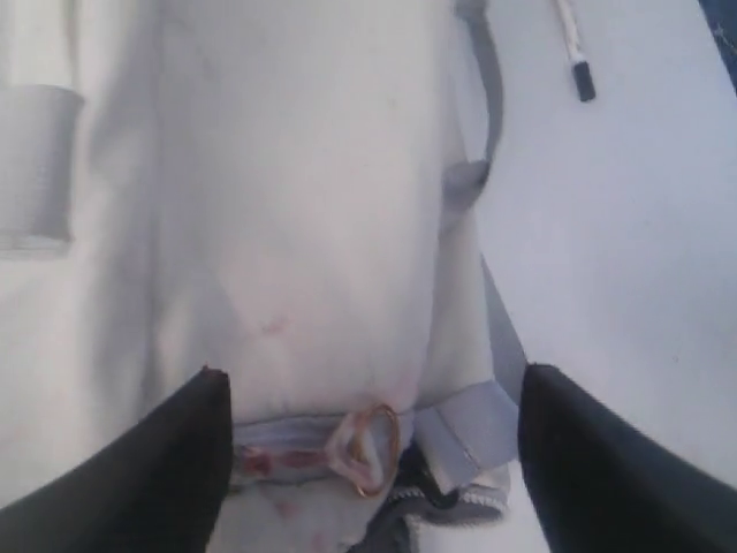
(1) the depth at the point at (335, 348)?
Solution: 189 mm
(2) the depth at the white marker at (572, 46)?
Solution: 476 mm
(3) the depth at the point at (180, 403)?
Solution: 99 mm
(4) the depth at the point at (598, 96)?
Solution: 483 mm
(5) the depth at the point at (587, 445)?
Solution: 96 mm
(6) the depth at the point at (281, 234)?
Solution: 187 mm
